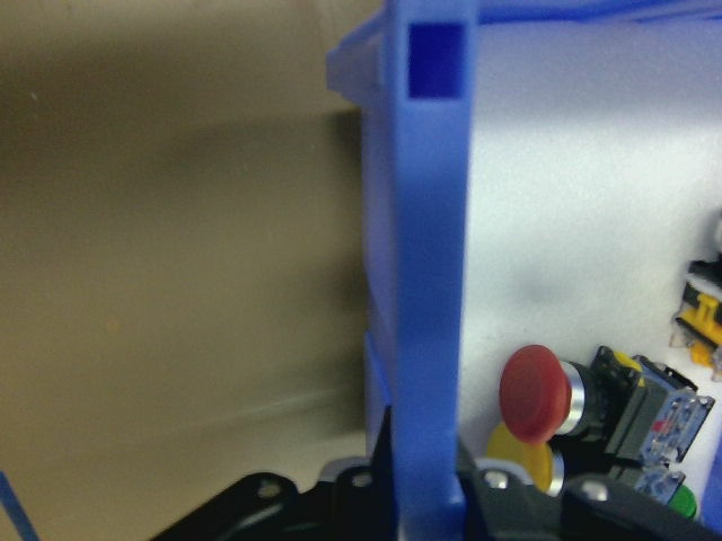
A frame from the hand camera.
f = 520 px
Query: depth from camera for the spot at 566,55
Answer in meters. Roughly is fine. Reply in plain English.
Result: The camera is separated from the spot at 566,55 by 0.26 m.
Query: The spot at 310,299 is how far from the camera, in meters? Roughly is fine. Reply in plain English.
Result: From the viewpoint of this photo, the spot at 310,299 is 0.29 m away.
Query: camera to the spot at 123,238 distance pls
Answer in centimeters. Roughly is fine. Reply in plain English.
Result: Relative to the camera, the spot at 123,238 sits at a depth of 27 cm.
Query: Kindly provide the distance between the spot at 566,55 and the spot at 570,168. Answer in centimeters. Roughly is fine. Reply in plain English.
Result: The segment joining the spot at 566,55 and the spot at 570,168 has a length of 6 cm.
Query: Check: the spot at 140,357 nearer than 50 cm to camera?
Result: Yes.
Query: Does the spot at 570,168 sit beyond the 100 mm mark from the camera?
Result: Yes.
